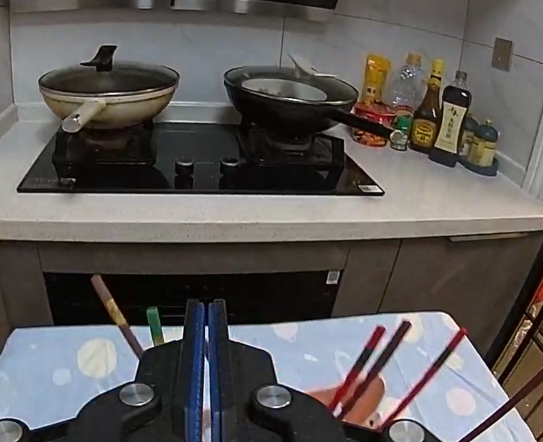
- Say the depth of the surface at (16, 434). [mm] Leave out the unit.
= 61
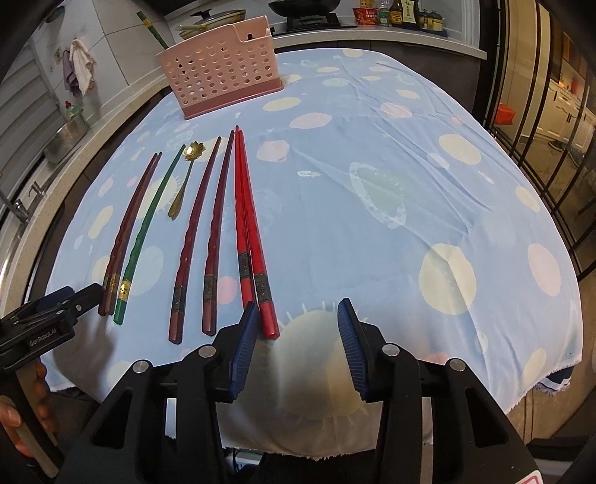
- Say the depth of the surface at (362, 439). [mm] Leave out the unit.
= 86
